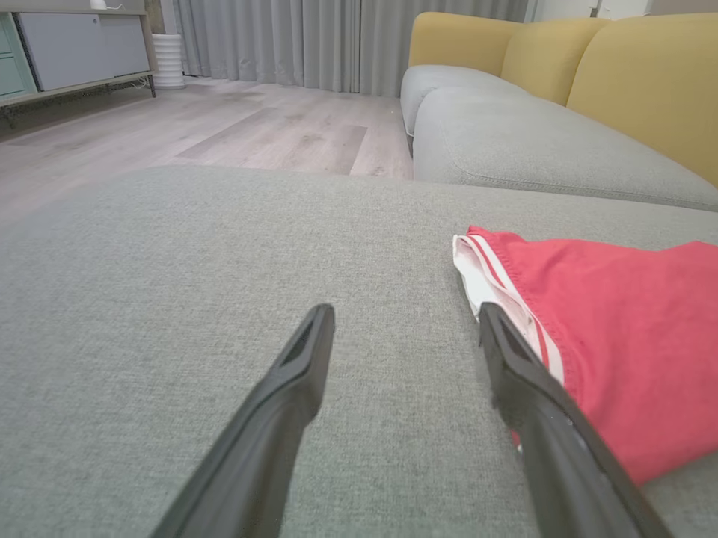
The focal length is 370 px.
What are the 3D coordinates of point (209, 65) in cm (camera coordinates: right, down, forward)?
(-133.6, -183.3, 350.4)

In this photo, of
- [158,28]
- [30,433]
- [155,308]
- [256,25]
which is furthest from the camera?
[256,25]

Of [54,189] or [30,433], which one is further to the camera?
[54,189]

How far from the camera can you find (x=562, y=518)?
5.6 centimetres

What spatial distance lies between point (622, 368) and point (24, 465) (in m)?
0.260

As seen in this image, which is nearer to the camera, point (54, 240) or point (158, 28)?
point (54, 240)

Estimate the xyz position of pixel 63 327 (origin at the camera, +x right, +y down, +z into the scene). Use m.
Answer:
(-0.156, 0.032, 0.208)

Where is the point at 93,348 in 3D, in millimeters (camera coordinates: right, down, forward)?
(-133, 40, 196)

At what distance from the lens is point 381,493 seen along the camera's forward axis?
0.137 m

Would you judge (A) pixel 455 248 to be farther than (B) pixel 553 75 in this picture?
No

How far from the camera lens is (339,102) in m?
2.972

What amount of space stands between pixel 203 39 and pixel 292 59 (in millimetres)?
781

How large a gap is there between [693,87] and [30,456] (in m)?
1.218

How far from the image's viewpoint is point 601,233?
302mm

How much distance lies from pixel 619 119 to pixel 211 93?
2.756m

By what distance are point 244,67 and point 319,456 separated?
3.952m

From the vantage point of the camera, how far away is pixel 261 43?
3.357 meters

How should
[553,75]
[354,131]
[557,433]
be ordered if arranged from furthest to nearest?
[354,131], [553,75], [557,433]

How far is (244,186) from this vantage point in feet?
1.264

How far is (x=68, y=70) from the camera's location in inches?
75.81

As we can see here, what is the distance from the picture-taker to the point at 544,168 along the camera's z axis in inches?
23.80

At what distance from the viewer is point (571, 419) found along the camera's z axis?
64 millimetres
